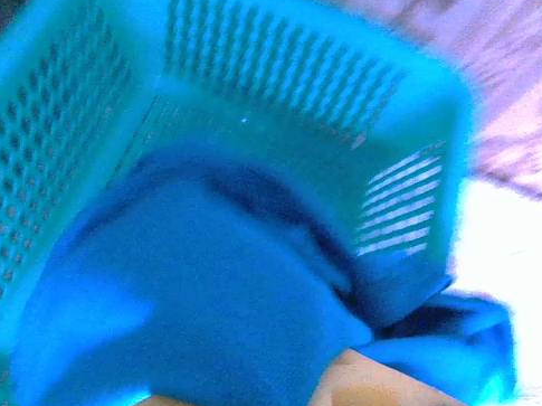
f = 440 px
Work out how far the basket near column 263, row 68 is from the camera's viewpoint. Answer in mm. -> 308 millimetres.
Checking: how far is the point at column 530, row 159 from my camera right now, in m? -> 0.354 metres.
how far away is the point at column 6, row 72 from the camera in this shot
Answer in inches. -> 8.7 inches.
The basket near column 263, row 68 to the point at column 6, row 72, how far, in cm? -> 15.7 centimetres.
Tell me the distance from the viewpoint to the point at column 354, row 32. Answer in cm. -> 27.2 centimetres.
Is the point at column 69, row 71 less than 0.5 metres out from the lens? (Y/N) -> Y.
